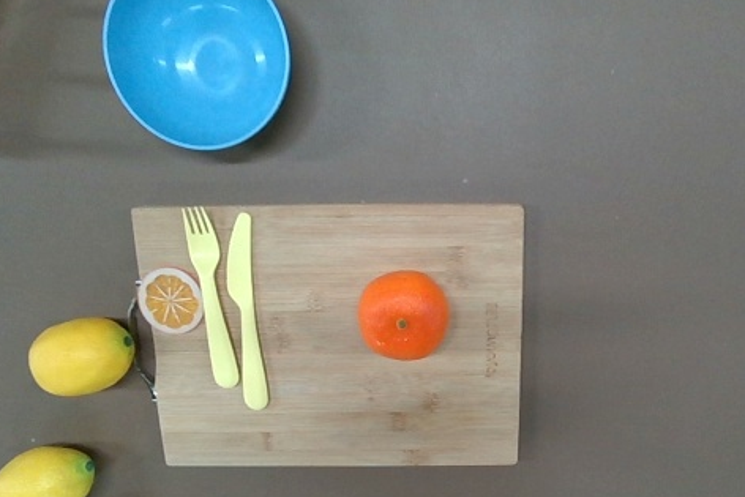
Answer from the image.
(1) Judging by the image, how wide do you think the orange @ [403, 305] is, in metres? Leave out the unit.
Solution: 0.071
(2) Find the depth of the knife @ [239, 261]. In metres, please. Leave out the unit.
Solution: 0.516
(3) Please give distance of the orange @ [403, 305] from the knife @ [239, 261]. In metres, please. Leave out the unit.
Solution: 0.153
